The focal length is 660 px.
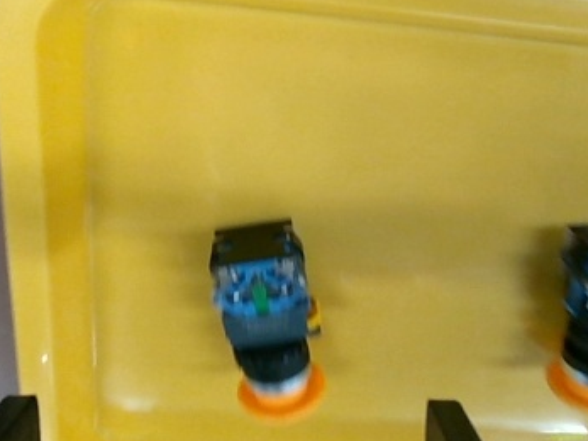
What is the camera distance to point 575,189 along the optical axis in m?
0.27

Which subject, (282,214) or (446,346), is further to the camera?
(446,346)

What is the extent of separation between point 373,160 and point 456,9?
2.86 inches

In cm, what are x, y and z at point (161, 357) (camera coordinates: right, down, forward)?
(-6.1, 6.2, 30.4)

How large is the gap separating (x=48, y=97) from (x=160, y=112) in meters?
0.04

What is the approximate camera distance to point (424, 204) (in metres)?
0.27

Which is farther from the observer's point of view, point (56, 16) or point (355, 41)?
point (355, 41)

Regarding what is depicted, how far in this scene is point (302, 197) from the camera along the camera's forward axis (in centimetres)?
26.6

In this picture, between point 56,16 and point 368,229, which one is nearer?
point 56,16

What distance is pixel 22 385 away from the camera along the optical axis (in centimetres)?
26.8

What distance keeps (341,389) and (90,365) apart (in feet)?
0.39

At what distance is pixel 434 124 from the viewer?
25.4 centimetres

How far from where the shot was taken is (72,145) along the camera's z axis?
23.7 cm

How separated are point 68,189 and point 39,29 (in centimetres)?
6.5

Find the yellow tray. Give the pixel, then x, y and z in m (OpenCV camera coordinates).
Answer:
(416, 107), at (0.047, -0.043, 0.249)

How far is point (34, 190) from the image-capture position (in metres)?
0.23

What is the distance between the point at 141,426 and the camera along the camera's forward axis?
0.32 metres

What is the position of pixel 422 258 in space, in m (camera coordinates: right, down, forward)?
(0.055, 0.016, 0.285)
